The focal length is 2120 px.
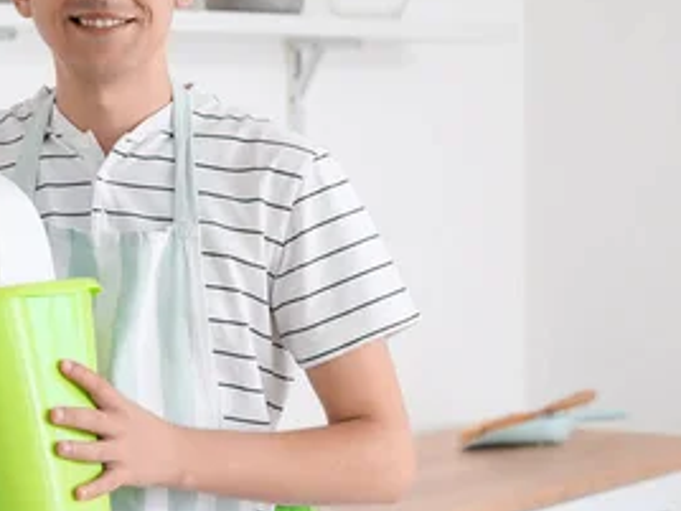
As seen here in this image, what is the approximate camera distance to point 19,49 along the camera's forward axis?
3.20 meters

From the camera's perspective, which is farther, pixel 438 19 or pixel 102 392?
pixel 438 19

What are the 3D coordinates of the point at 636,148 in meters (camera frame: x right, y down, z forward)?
(0.60, -0.22, 4.28)

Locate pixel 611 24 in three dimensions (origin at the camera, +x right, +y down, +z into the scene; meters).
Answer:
(0.55, -0.47, 4.30)

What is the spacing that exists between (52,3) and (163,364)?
287 millimetres

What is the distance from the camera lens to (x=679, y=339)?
4234 millimetres

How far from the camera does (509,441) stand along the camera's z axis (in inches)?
150

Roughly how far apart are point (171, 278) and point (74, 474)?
22 cm

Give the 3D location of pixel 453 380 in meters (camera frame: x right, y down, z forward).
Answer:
(0.22, 0.25, 4.20)

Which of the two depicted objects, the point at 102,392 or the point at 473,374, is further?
the point at 473,374

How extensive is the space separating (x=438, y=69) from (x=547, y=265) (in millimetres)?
535

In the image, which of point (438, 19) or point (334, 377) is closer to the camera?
point (334, 377)

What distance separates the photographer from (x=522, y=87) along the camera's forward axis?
441 centimetres

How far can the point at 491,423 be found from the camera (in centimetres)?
385

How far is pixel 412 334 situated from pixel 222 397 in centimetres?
241

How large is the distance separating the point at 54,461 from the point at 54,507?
32 mm

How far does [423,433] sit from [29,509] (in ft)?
8.74

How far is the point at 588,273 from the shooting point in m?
4.35

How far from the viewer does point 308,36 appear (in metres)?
3.52

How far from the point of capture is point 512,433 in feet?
12.4

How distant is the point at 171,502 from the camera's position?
1.61 metres
